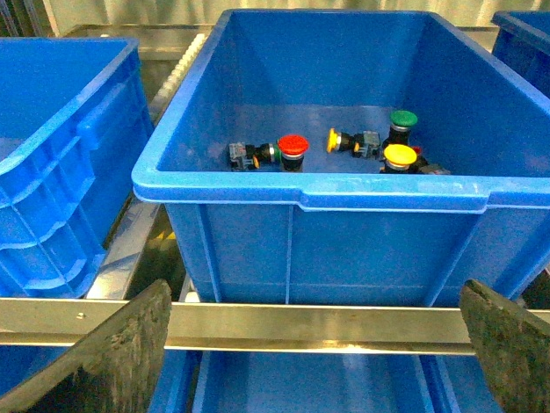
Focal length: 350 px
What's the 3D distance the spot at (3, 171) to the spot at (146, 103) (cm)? 28.6 centimetres
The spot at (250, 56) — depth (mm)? 638 millimetres
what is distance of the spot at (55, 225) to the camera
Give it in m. 0.312 metres
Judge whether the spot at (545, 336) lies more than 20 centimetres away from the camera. nope
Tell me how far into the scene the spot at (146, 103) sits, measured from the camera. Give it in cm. 51.6 centimetres
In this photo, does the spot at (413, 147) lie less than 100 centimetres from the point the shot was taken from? yep
